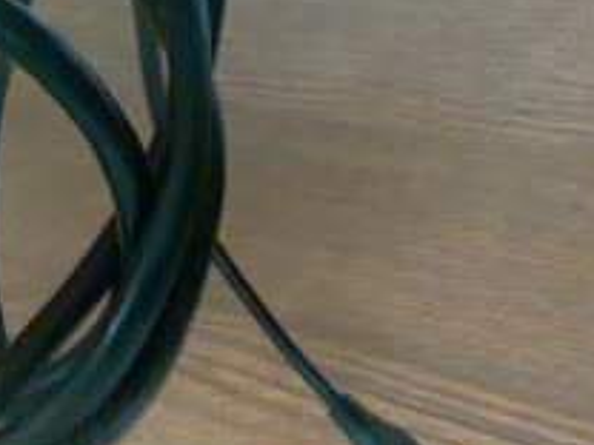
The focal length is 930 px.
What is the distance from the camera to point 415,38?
21.09 inches

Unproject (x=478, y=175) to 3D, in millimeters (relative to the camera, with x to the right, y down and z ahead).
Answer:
(90, -24, 481)

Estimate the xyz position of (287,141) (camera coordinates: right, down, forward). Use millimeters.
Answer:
(-7, -46, 521)

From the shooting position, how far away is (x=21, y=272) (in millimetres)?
520

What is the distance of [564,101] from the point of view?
0.490 m

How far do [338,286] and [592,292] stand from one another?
0.384 ft

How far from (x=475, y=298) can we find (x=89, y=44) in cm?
31.0

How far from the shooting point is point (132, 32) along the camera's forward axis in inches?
23.47

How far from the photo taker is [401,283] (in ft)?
1.511

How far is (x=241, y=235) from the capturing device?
0.498 metres

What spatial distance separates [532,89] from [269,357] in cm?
19.6

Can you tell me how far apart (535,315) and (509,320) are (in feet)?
0.038

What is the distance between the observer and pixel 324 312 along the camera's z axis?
462mm

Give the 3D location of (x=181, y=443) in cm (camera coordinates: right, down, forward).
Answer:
(-5.6, 10.5, 44.6)

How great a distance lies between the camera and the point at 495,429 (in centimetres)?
41.5

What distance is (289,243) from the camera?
19.17 inches
